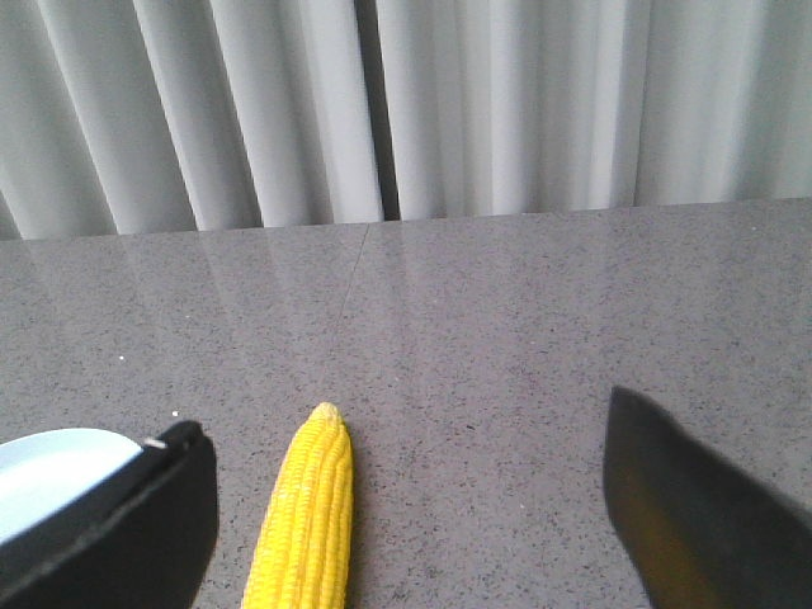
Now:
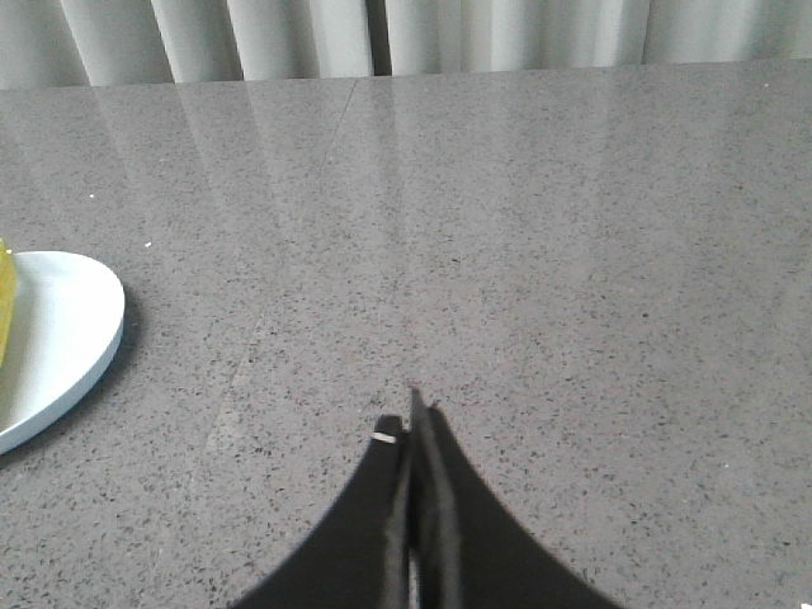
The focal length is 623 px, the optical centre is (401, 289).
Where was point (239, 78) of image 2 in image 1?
[258, 224]
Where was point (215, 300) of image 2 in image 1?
[240, 475]
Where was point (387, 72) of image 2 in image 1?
[396, 217]
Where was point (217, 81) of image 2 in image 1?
[238, 229]
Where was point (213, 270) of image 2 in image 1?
[238, 441]
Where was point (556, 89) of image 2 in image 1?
[555, 234]
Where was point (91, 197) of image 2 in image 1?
[121, 359]
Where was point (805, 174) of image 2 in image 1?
[798, 328]
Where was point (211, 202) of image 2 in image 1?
[234, 362]
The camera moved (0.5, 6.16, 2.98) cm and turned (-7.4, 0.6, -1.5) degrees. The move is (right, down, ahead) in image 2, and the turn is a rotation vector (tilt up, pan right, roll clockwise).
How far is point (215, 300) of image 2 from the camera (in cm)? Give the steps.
Same point in image 1: (240, 475)
Lens distortion: small
Corrected for the turn = (240, 475) rotated by (7.4, -0.6, 1.5) degrees = (234, 386)
Shift in y = 386 - 300 = 86 px
Pixels from centre = 386 - 289 = 97 px
Depth = (focal length * move down - pixels from centre * move ahead) / shift = (623 * 6.16 - 97 * 2.98) / 86 = (3837.68 - 289.06) / 86 = 3548.62 / 86 = 41.3 cm
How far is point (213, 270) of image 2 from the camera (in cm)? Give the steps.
Same point in image 1: (238, 441)
Lens distortion: small
Corrected for the turn = (238, 441) rotated by (7.4, -0.6, 1.5) degrees = (232, 354)
Shift in y = 354 - 270 = 84 px
Pixels from centre = 354 - 289 = 65 px
Depth = (focal length * move down - pixels from centre * move ahead) / shift = (623 * 6.16 - 65 * 2.98) / 84 = (3837.68 - 193.7) / 84 = 3643.98 / 84 = 43.4 cm
